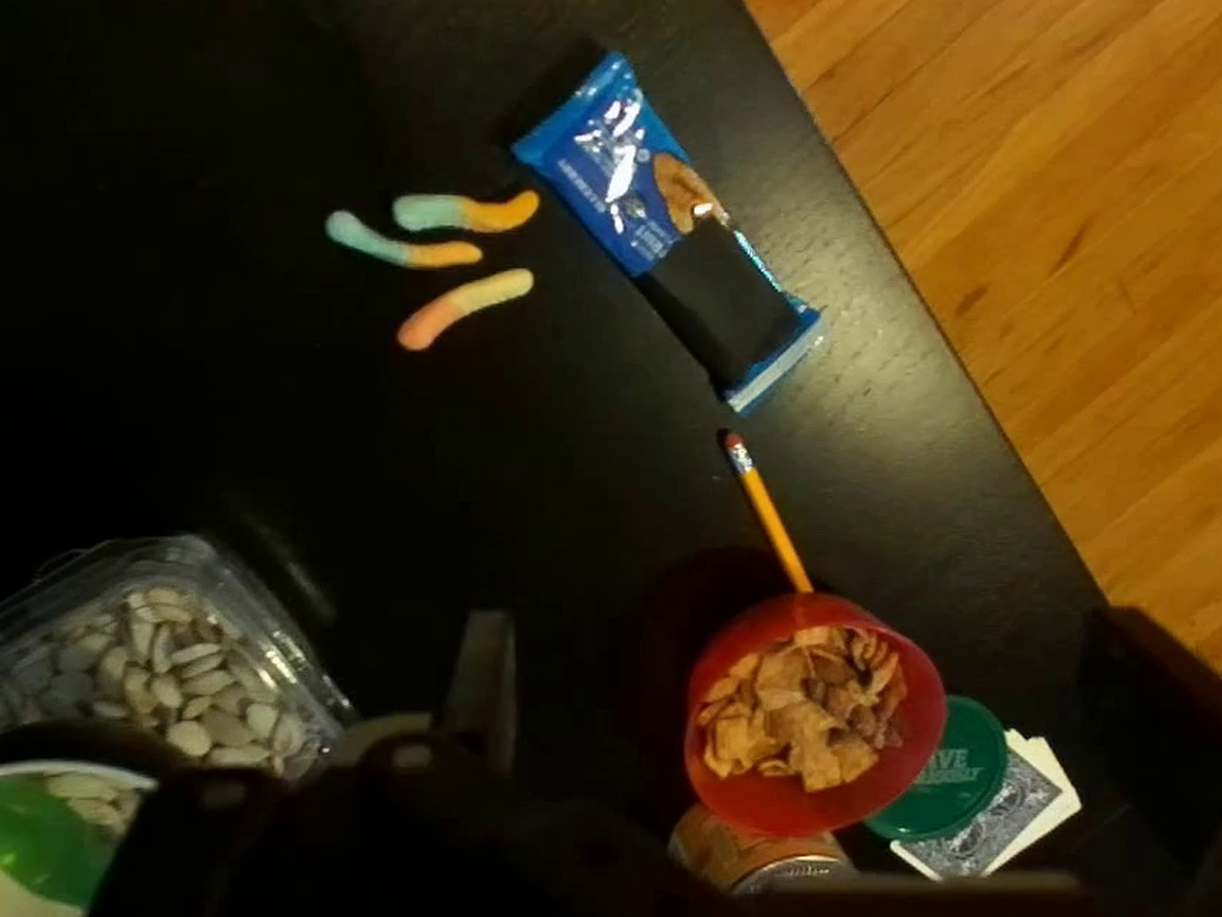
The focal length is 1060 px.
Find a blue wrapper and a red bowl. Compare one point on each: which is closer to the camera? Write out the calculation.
Blue wrapper: at (605, 154), depth ≈ 38.5 cm
Red bowl: at (765, 803), depth ≈ 49.5 cm
Comparison: 38.5 < 49.5
Closer to the camera: blue wrapper
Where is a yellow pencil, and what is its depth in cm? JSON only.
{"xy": [734, 443], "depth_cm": 45.5}
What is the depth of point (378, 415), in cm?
41.8
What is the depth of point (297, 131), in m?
0.372
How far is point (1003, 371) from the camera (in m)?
1.327
